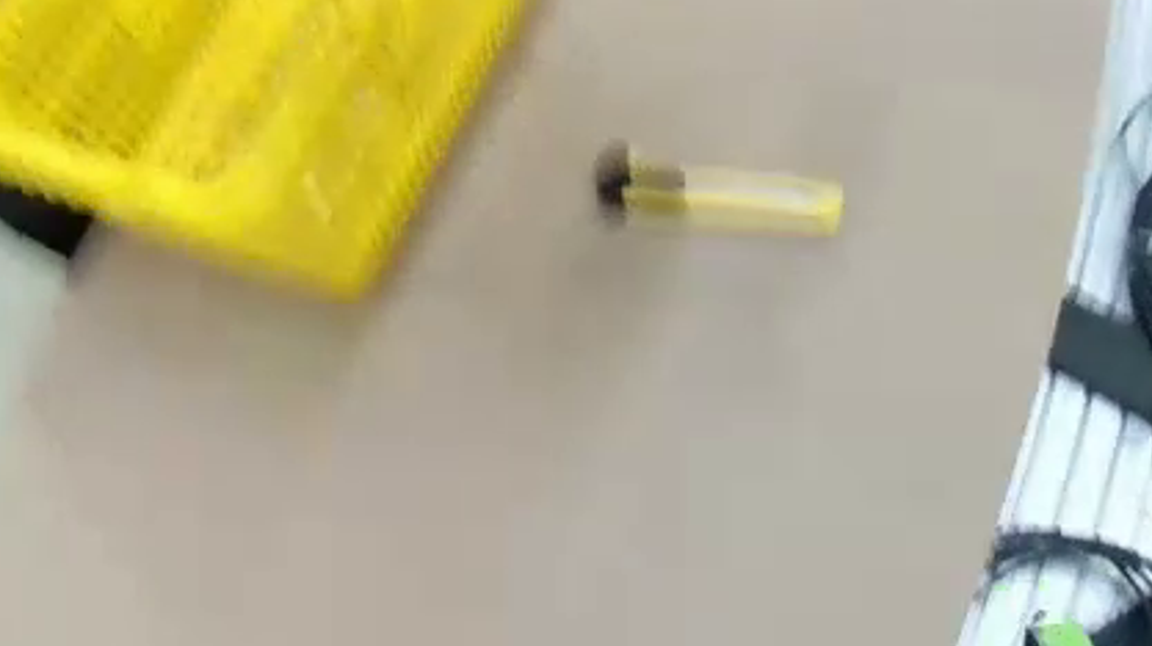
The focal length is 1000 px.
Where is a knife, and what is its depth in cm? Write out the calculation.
Location: (727, 194)
Edge pixels: (596, 178), (841, 220)
Size in pixels = √((841 − 596)² + (220 − 178)²) = 249 px
Real size ≈ 14.4 cm
Depth = focal length × real size ÷ size in pixels = 1000 × 14.4 ÷ 249 = 57.8 cm
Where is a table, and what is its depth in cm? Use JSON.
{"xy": [907, 321], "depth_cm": 55.1}
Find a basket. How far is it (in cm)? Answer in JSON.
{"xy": [219, 28], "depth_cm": 61.6}
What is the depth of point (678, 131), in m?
0.598
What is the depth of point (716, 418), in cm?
53.7
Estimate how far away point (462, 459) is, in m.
0.535
